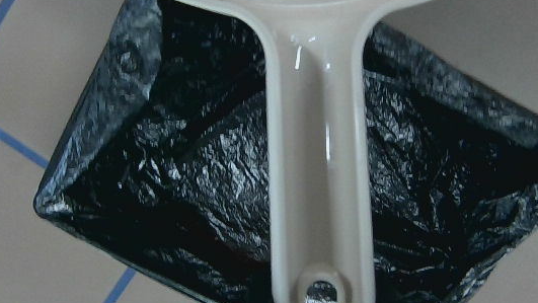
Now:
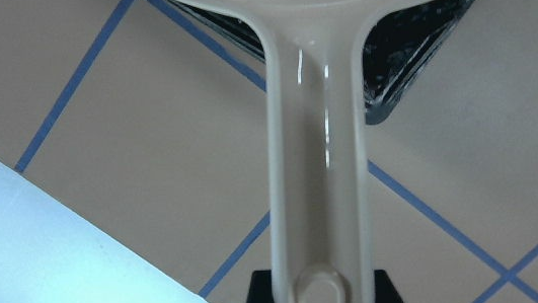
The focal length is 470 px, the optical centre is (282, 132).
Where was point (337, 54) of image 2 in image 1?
moved
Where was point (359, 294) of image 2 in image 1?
moved
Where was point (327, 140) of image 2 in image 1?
moved
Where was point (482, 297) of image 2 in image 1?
out of view
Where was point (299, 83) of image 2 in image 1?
moved
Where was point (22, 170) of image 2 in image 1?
out of view
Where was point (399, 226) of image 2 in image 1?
out of view
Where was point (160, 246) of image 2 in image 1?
out of view
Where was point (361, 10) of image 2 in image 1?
moved
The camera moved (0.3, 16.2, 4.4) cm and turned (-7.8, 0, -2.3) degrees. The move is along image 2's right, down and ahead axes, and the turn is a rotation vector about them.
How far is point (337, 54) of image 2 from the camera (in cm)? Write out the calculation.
Same point in image 1: it moved, so can't triangulate
Depth ≈ 15.2 cm
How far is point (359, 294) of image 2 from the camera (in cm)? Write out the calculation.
Same point in image 1: it moved, so can't triangulate
Depth ≈ 13.6 cm
